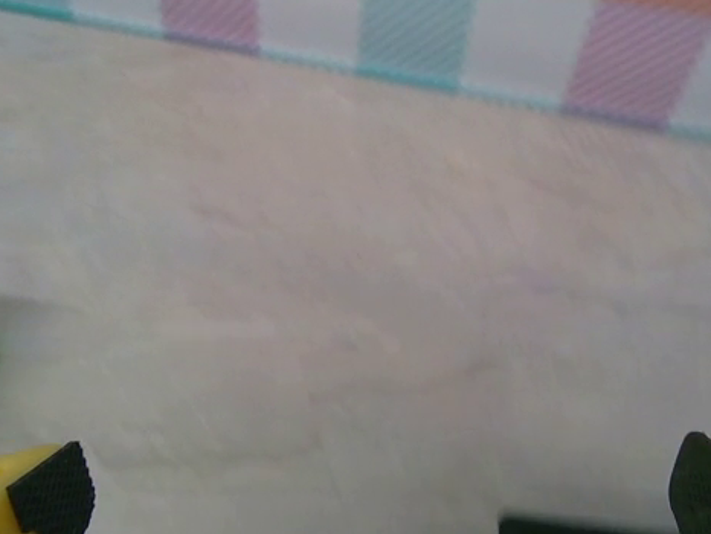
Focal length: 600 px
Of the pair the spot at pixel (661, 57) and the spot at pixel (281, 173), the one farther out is the spot at pixel (661, 57).
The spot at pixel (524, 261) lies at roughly 34.9 centimetres from the camera.
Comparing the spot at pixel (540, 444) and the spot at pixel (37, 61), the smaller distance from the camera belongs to the spot at pixel (540, 444).
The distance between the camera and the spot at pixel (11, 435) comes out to 25.7 centimetres.
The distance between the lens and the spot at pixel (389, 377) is 28.9 centimetres.
